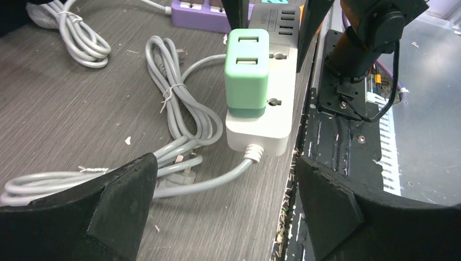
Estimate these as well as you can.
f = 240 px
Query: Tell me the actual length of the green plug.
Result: 5.8 centimeters
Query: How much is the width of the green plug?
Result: 2.5 centimeters
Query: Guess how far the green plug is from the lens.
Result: 14.1 centimeters
